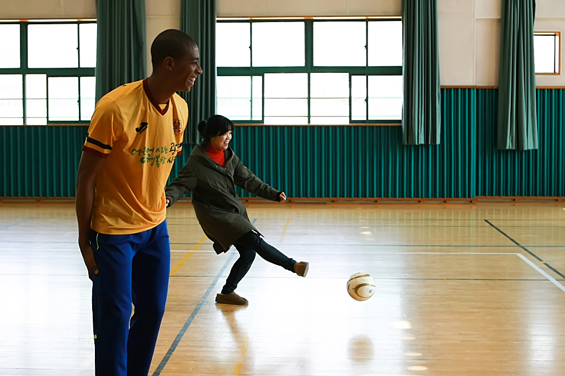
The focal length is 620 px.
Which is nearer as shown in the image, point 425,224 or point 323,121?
point 425,224

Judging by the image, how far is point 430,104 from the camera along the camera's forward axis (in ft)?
34.0

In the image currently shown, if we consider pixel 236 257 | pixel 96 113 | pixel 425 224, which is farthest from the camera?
pixel 425 224

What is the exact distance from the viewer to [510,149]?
10.7 meters

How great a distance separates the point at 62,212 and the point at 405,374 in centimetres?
793

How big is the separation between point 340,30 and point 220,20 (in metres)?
2.10

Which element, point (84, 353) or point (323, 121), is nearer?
point (84, 353)

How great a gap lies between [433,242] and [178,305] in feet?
11.4

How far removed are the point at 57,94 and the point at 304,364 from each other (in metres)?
9.21

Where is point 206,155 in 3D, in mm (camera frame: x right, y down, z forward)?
(-511, -219, 4121)

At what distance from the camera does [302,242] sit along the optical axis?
22.6ft

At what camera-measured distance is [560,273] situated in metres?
5.22

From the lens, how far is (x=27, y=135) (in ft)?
36.1

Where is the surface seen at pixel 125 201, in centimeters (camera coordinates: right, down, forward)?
(-55, 5, 217)

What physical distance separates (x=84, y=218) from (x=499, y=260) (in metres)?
4.62

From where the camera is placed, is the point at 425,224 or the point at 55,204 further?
the point at 55,204

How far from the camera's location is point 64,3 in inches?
424

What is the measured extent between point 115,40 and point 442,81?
561 cm

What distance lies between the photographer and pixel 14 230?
7809 millimetres

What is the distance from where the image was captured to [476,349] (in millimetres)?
3342

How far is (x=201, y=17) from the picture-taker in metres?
10.5

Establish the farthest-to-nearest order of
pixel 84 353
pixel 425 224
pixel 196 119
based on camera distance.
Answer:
1. pixel 196 119
2. pixel 425 224
3. pixel 84 353

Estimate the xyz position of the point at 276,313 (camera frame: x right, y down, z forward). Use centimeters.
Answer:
(-4, 84, 409)
